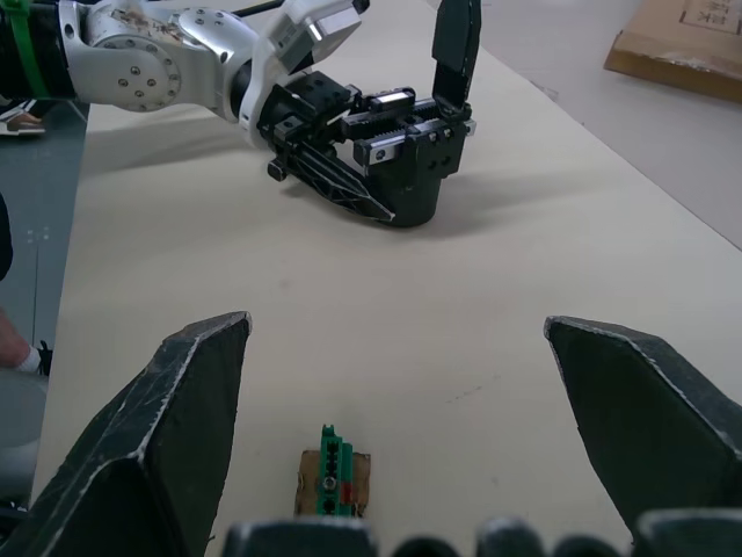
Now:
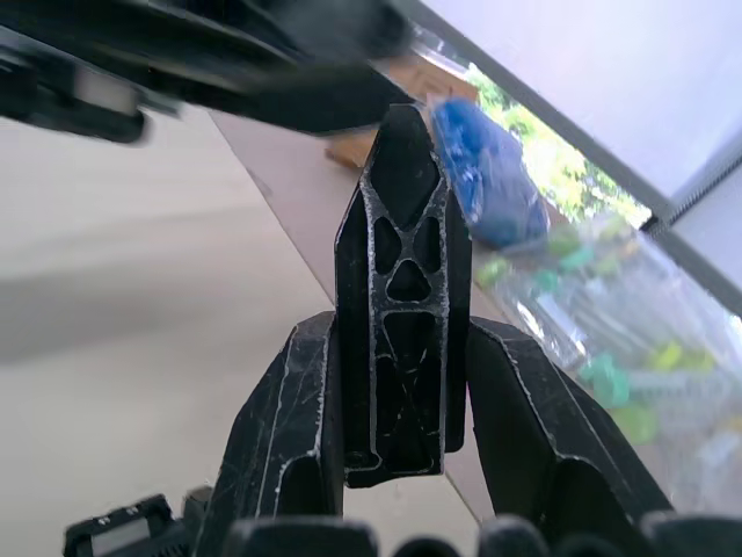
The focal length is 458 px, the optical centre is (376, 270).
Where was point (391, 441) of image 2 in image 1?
moved
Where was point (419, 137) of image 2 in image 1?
moved
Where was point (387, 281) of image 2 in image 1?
moved
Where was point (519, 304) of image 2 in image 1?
out of view
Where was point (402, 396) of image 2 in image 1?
moved
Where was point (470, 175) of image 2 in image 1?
out of view
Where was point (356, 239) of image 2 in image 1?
moved
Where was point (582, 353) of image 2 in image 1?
out of view
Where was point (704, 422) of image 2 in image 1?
out of view
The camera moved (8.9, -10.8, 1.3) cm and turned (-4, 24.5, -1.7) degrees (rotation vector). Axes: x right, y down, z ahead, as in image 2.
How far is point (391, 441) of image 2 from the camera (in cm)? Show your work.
In image 1: it moved, so can't triangulate
Depth by eye: about 8.6 cm
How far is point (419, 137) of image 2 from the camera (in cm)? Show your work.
In image 1: it moved, so can't triangulate
Depth by eye: about 9.0 cm
